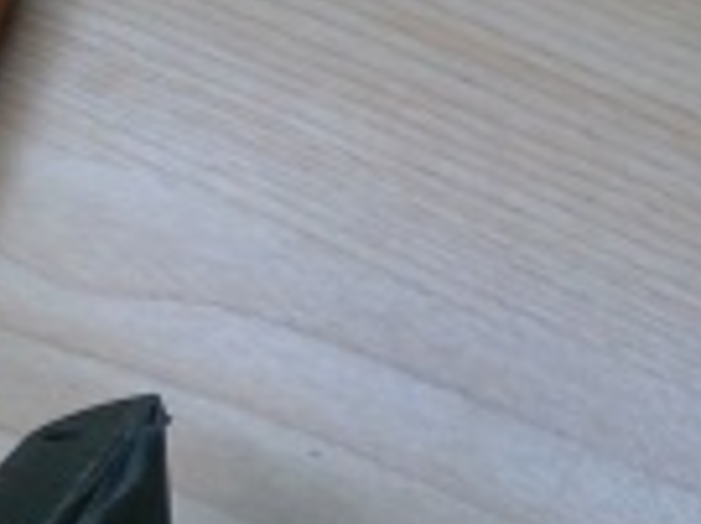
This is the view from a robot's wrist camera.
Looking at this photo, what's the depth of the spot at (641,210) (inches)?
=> 5.4 inches.
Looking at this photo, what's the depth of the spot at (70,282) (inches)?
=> 5.4 inches.
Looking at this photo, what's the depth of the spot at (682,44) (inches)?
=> 6.0 inches.
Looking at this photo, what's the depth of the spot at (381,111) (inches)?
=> 5.8 inches.
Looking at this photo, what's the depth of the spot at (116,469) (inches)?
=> 3.3 inches.
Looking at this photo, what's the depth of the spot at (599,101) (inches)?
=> 5.8 inches.
